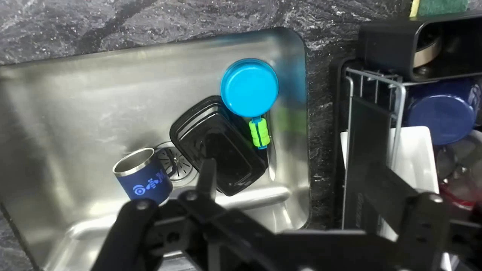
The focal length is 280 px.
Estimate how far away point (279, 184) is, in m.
0.665
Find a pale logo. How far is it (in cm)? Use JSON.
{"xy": [151, 184], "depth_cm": 54.8}
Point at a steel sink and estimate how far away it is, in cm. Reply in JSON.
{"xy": [75, 94], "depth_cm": 51.4}
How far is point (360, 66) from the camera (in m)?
0.376
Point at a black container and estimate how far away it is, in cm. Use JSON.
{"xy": [226, 150], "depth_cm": 57.0}
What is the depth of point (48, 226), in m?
0.552
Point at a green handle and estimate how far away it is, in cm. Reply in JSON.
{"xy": [260, 133], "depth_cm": 57.8}
